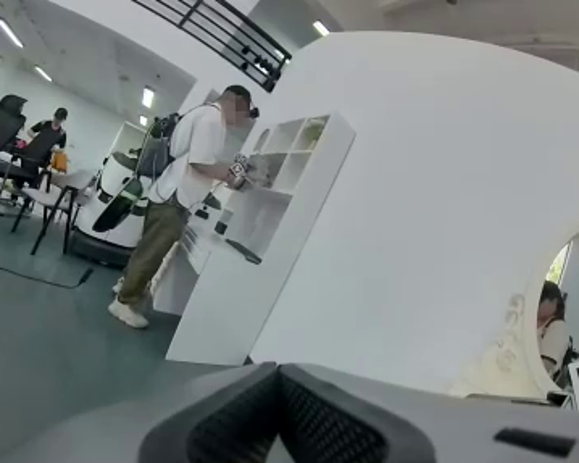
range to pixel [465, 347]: 76 cm
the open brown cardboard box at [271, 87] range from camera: not in this picture
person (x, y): [186, 186]
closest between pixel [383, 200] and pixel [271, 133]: pixel [383, 200]
